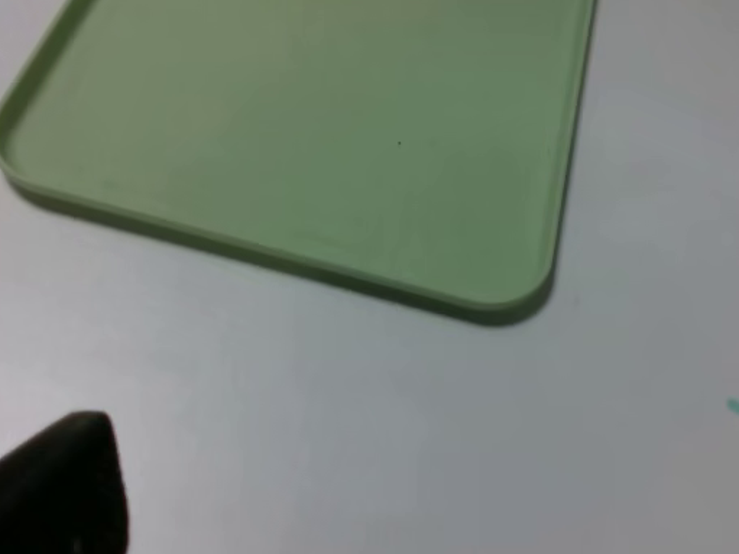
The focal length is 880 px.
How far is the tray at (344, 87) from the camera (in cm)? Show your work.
Actual size: about 26.2 cm
Opposite edges: (49, 28), (577, 115)
Size in pixels = sqrt((577 - 49)^2 + (115 - 28)^2) = 535 px
Distance = focal length * actual size / size in pixels = 880 * 26.2 / 535 = 43.1 cm
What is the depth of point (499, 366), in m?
0.374
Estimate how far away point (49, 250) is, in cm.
37.3
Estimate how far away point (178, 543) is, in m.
0.319
